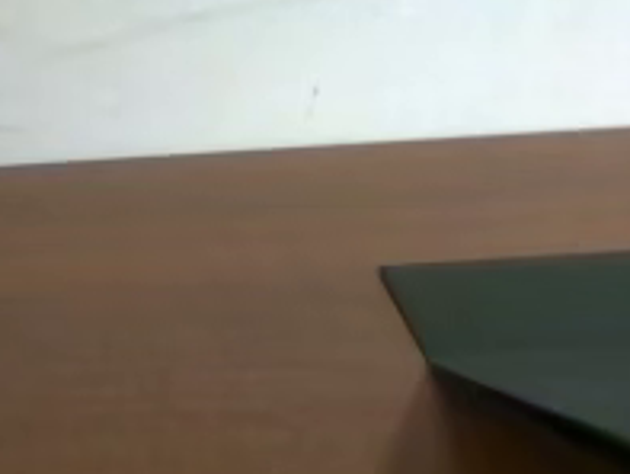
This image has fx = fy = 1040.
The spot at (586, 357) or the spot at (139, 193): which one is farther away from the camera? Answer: the spot at (139, 193)
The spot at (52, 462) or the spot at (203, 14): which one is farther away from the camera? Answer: the spot at (203, 14)
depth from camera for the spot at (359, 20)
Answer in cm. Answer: 61.6 cm
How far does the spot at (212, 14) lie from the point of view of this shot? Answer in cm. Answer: 59.2 cm
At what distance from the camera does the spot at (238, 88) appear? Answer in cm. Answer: 61.6 cm
